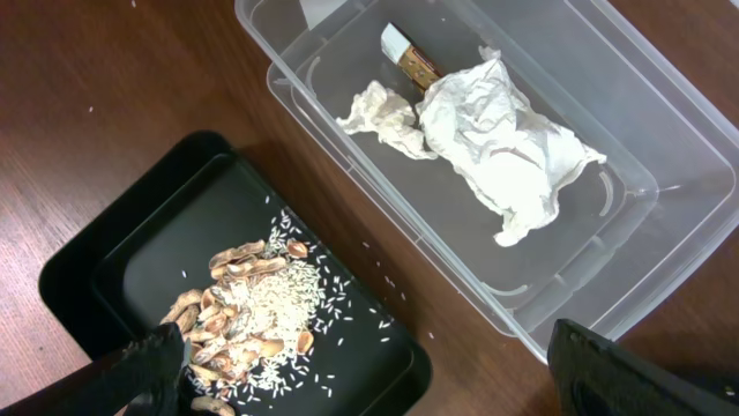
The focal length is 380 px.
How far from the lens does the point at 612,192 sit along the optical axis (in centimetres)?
32.7

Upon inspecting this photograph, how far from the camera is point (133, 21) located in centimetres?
35.6

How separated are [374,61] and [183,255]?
9.62 inches

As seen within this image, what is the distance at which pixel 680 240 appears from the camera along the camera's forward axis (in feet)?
0.768

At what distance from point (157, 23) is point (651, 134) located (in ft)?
1.453

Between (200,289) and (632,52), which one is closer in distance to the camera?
(632,52)

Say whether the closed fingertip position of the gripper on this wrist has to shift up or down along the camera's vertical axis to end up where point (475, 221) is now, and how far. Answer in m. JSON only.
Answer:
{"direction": "up", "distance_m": 0.024}

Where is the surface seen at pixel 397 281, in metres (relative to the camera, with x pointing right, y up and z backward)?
(0.023, -0.062, -0.324)

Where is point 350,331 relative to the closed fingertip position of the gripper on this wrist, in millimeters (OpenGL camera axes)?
(-16, -69, -223)

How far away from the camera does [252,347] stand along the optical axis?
1.026ft

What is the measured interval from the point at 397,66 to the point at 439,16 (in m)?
0.063

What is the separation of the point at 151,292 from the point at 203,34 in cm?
24.3

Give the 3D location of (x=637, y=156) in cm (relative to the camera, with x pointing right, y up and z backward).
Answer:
(22.8, 4.5, -31.7)

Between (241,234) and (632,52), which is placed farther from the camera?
(241,234)

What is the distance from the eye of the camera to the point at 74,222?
0.333 m

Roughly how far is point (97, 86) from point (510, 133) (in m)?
0.374

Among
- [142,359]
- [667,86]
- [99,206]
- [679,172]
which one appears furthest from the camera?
[99,206]

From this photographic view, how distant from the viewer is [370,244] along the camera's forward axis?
0.328 metres

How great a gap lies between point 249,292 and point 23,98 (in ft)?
0.934

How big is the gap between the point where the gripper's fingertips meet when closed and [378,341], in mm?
236

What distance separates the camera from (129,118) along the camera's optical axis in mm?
344

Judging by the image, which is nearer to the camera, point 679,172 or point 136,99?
point 679,172

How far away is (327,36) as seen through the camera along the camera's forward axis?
347mm

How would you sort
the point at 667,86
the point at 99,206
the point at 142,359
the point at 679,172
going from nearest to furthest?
the point at 142,359
the point at 667,86
the point at 679,172
the point at 99,206

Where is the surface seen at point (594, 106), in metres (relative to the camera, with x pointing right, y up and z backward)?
(0.190, 0.088, -0.317)

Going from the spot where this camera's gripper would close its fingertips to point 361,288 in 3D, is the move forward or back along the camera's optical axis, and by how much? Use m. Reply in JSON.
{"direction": "forward", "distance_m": 0.225}

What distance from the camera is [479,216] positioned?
1.067 ft
